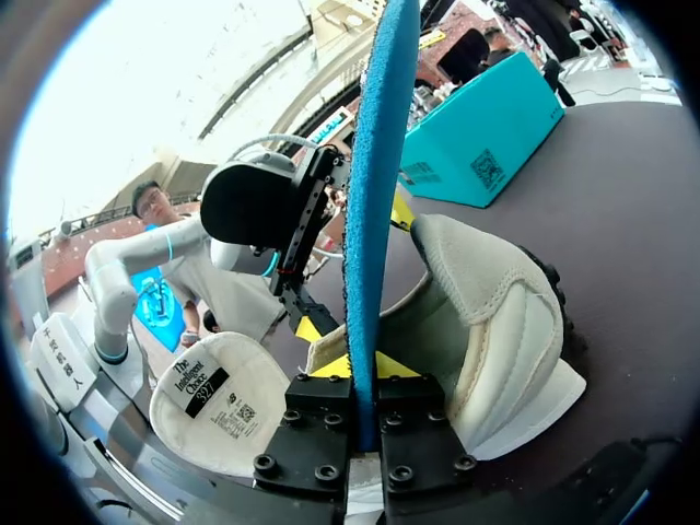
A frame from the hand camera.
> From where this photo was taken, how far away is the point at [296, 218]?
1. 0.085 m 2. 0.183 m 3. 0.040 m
2.
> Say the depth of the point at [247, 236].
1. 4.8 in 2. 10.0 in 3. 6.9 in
3.
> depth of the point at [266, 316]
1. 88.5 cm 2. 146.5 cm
1.
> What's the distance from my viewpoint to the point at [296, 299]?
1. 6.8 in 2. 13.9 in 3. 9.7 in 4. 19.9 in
1.
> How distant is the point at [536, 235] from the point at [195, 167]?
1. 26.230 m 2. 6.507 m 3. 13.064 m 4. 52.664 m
2.
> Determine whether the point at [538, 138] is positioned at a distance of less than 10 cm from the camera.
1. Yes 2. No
2.
